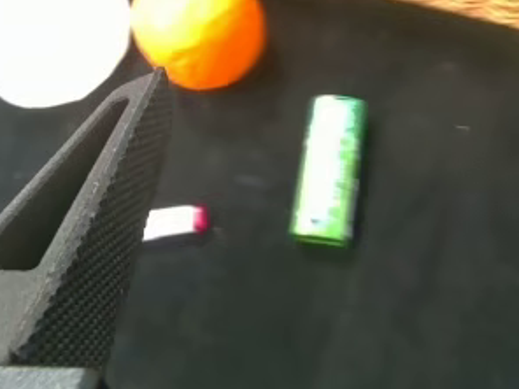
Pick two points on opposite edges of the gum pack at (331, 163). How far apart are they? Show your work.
Real size ≈ 8.4 cm
Edges: (320, 244), (341, 95)
Size in pixels = √((341 − 320)² + (244 − 95)²) = 150 px
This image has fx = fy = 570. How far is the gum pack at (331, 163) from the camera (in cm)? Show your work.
Depth = focal length × real size ÷ size in pixels = 570 × 8.4 ÷ 150 = 31.9 cm
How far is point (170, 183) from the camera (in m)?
0.34
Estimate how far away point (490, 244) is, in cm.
30.1
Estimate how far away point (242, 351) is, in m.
0.30
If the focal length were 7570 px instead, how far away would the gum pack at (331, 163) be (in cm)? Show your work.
Depth = focal length × real size ÷ size in pixels = 7570 × 8.4 ÷ 150 = 423.9 cm
